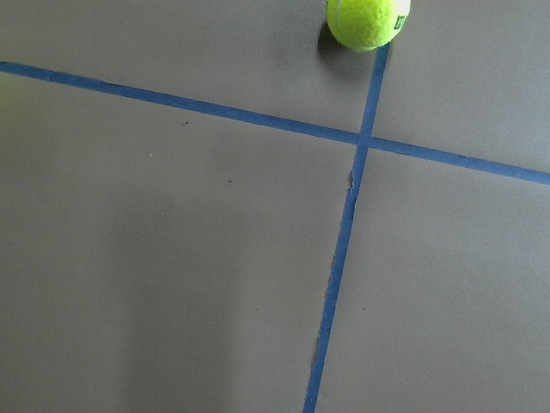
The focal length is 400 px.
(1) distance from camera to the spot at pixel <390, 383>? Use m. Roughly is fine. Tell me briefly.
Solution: In camera coordinates, the spot at pixel <390, 383> has a depth of 0.35 m.
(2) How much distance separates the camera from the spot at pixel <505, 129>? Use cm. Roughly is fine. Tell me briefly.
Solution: Seen from the camera, the spot at pixel <505, 129> lies at a depth of 36 cm.
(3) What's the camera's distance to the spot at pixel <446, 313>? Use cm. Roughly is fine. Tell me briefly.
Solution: The camera sees the spot at pixel <446, 313> at a depth of 35 cm.
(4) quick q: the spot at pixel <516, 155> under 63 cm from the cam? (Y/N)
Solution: Y
